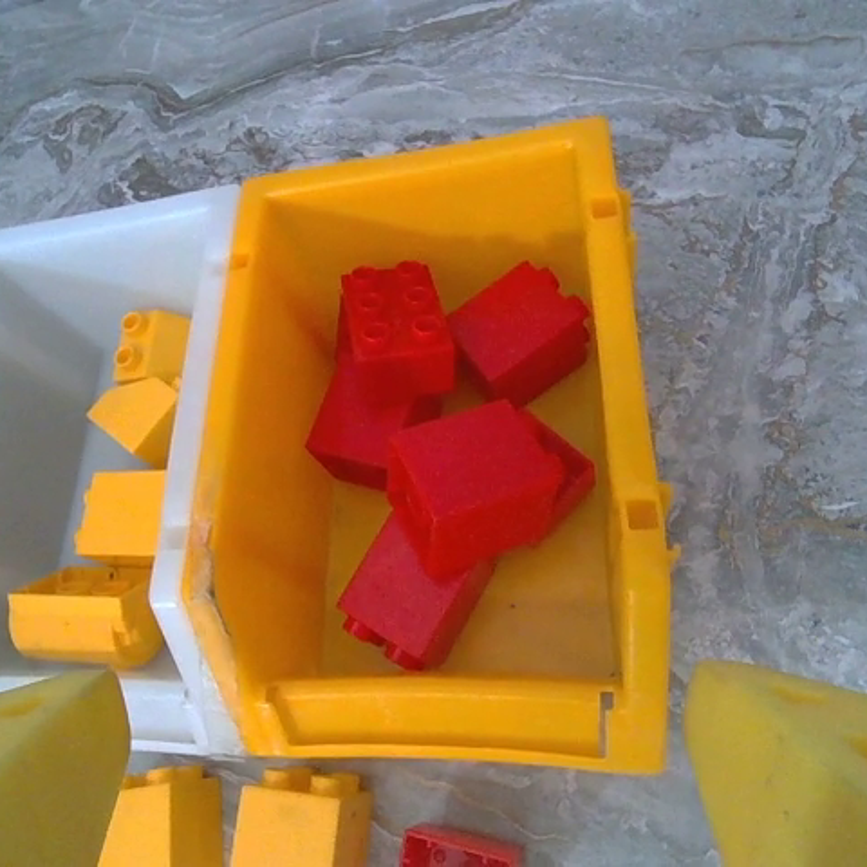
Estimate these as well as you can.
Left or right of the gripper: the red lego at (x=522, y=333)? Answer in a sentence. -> In this image, the red lego at (x=522, y=333) sits on the gripper's right.
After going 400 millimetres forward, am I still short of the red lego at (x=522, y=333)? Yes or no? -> No.
